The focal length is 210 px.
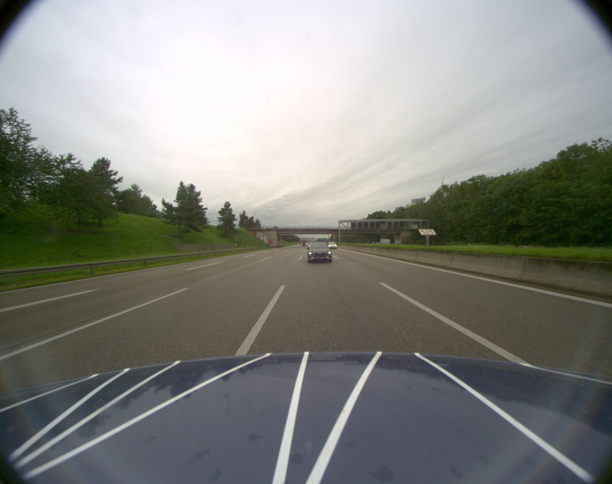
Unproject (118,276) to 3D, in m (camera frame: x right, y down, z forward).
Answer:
(-11.31, 1.90, 12.89)

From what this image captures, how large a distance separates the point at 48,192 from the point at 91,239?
577 centimetres

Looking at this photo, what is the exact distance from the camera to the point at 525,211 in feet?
114

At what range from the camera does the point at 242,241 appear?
231 ft

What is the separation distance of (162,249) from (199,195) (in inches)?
793

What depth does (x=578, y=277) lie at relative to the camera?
556 centimetres

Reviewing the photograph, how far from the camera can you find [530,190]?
121 ft

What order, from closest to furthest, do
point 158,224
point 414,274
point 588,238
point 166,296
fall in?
1. point 166,296
2. point 414,274
3. point 588,238
4. point 158,224

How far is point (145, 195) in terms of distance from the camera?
67.0 meters

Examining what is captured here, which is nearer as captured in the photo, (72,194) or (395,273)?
(395,273)

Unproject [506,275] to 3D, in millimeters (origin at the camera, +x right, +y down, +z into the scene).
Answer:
(7019, 1086, 7577)

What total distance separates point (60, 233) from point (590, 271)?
37.9 metres

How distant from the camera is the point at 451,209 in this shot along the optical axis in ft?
188

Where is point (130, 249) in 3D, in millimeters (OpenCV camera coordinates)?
(-23062, 618, 28021)

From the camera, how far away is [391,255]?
1833 cm

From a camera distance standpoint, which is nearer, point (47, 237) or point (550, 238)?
point (47, 237)

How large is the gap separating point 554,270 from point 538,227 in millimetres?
43768

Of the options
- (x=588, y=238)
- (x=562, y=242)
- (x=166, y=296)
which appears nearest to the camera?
(x=166, y=296)

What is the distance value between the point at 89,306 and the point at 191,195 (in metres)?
39.8

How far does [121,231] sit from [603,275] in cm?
4254

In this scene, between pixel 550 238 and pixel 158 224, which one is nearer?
pixel 550 238

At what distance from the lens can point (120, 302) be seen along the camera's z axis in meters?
6.72

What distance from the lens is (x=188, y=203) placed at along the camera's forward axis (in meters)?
40.9
